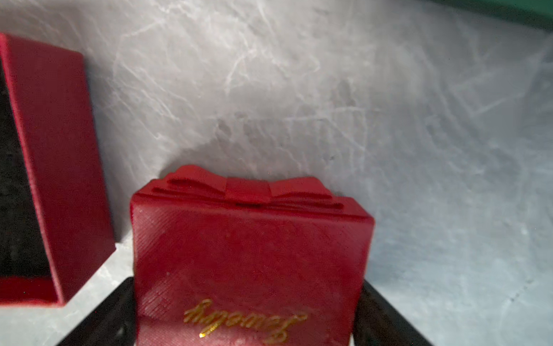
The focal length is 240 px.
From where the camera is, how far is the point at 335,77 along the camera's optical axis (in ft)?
0.317

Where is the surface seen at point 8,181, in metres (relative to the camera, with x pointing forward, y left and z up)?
(0.080, 0.104, -0.004)

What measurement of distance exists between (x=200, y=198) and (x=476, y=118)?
0.112 m

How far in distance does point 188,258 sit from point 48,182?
0.169 ft

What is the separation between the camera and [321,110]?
0.099 metres

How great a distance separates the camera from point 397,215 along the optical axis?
0.114 meters

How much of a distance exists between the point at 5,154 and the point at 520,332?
233mm

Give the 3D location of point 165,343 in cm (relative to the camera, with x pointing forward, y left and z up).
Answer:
(8.9, 4.2, -5.9)

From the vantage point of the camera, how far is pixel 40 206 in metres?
0.066

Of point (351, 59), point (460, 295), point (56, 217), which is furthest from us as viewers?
point (460, 295)

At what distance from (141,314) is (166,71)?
0.283ft

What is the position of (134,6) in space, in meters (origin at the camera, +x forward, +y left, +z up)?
(0.082, 0.055, 0.060)

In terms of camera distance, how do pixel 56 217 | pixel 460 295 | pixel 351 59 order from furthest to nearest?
pixel 460 295 > pixel 351 59 > pixel 56 217

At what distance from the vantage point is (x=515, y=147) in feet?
0.364

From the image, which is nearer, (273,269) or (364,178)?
(273,269)

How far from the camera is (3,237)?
0.083 metres

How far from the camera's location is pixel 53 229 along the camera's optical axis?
0.234 feet

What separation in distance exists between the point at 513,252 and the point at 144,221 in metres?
0.155

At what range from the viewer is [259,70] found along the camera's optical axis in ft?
0.305

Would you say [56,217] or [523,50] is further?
[523,50]

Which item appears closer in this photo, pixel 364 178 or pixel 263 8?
pixel 263 8

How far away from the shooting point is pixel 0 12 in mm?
76

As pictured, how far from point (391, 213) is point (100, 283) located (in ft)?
0.461
